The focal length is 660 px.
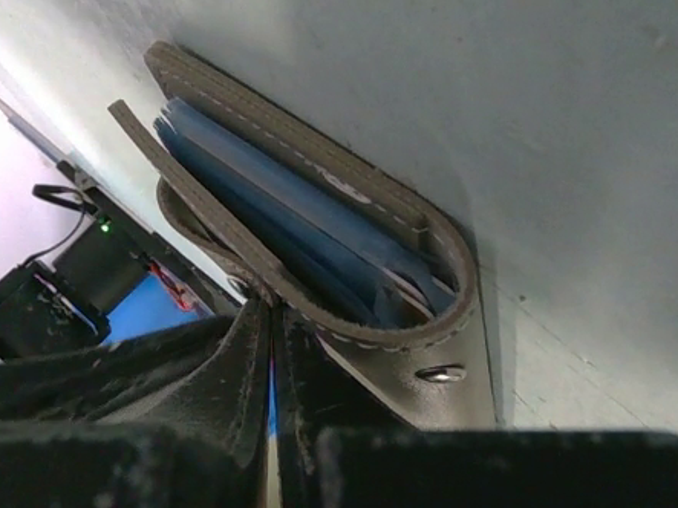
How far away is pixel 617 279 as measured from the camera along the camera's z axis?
0.217 feet

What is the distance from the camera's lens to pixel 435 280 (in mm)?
87

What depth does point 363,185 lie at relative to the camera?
0.086 metres

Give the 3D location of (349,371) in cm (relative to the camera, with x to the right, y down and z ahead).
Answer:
(0.1, 1.8, 10.2)

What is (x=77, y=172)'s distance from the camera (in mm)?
531

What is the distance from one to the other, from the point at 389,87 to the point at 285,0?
0.015 meters

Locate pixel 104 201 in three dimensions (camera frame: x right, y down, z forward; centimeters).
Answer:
(-18.7, -4.2, 50.8)

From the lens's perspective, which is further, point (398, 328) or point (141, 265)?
point (141, 265)

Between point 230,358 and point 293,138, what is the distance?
0.037 m

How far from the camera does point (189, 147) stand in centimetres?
10.9

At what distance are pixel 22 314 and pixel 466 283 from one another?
45.3cm

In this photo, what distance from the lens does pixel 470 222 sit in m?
0.079

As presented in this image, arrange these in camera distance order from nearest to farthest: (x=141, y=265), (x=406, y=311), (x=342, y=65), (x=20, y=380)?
(x=342, y=65)
(x=406, y=311)
(x=20, y=380)
(x=141, y=265)

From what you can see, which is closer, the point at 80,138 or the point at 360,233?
the point at 360,233

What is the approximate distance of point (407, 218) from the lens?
8.3 centimetres

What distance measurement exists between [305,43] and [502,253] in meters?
0.033

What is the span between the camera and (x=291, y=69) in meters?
0.080

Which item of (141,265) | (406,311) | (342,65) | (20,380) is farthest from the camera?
(141,265)

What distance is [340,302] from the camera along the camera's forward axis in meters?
0.110

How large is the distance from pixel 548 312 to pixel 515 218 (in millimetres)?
19

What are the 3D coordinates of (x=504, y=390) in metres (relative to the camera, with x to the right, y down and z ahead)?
(0.029, 0.025, 0.123)

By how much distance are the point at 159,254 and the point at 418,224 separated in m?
0.427

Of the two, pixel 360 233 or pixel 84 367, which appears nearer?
pixel 360 233
